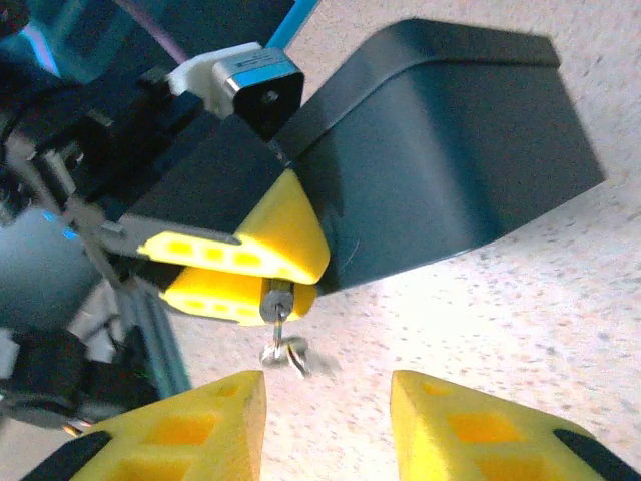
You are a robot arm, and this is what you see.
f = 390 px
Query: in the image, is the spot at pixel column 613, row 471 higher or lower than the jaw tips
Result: In the image, the spot at pixel column 613, row 471 appears lower than the jaw tips.
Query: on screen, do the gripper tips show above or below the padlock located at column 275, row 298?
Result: In the picture, the gripper tips are below the padlock located at column 275, row 298.
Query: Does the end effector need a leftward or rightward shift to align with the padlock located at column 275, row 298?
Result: Left, that's it.
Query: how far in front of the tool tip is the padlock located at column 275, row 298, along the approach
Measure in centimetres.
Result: 5.9 cm forward.
